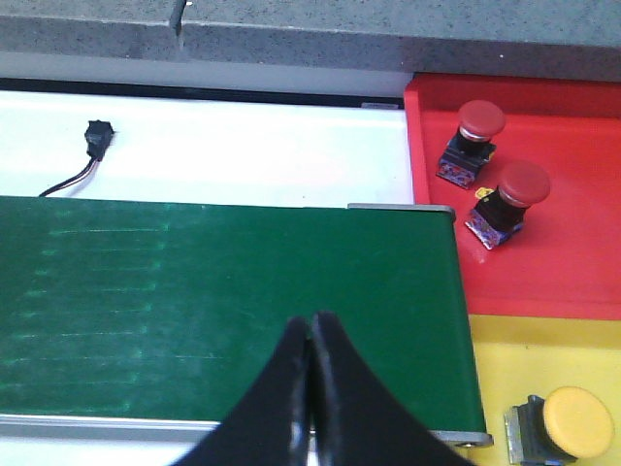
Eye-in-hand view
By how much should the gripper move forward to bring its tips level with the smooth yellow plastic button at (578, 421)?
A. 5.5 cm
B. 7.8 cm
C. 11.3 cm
C
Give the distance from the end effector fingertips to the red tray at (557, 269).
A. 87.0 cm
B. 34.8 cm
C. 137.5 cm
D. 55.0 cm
B
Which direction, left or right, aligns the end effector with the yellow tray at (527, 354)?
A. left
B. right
B
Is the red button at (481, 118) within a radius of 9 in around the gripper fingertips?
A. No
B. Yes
A
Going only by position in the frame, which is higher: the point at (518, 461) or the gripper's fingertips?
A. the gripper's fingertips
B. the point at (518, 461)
A
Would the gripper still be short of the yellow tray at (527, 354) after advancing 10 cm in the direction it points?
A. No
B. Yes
B
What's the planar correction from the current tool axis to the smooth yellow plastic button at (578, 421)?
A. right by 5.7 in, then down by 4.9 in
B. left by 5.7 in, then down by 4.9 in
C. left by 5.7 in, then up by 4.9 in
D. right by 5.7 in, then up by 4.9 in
A
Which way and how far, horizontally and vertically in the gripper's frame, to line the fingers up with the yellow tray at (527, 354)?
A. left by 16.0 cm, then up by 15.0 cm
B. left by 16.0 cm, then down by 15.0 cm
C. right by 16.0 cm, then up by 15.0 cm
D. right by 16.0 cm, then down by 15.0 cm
D
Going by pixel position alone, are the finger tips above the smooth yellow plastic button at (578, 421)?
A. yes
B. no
A
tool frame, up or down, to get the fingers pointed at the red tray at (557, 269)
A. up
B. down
B
